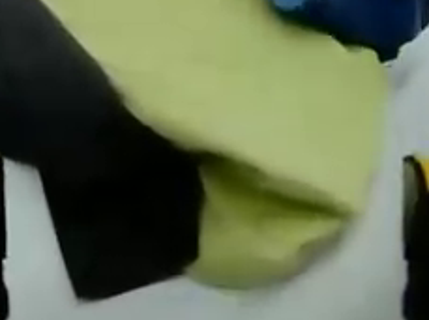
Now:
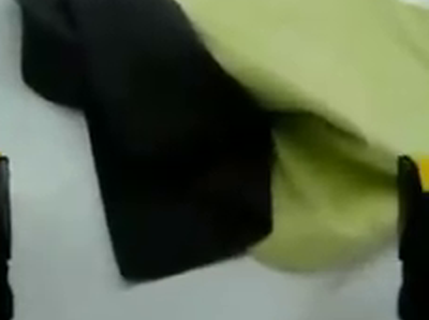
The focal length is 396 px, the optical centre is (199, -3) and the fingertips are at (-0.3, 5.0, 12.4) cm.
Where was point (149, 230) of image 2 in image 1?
[99, 254]
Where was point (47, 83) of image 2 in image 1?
[1, 143]
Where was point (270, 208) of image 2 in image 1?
[197, 235]
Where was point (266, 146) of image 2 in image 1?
[194, 180]
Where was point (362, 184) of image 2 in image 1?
[285, 211]
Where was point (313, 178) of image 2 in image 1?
[237, 208]
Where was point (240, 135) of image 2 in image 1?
[168, 173]
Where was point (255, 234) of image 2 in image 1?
[187, 258]
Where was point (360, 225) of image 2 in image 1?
[284, 248]
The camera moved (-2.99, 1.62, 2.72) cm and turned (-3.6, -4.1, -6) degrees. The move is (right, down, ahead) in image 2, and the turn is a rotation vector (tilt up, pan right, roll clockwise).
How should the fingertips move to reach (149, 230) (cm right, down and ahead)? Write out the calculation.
In image 1: (99, 254)
Lens distortion: too large to triangulate
Depth by eye ≈ 13.2 cm
Right of the camera ≈ -1.9 cm
Down from the camera ≈ 9.0 cm
Offset = (right, down, depth) − fingertips = (-1.9, 9.0, 13.2) − (-0.3, 5.0, 12.4) = (-1.6, 4.0, 0.8) cm
Between the fingers? no
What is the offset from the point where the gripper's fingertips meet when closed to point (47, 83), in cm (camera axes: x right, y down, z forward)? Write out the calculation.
In image 1: (1, 143)
Lens distortion: too large to triangulate
Depth by eye ≈ 16.4 cm
Right of the camera ≈ -6.7 cm
Down from the camera ≈ 3.8 cm
Offset = (right, down, depth) − fingertips = (-6.7, 3.8, 16.4) − (-0.3, 5.0, 12.4) = (-6.4, -1.2, 4.0) cm
Between the fingers? no
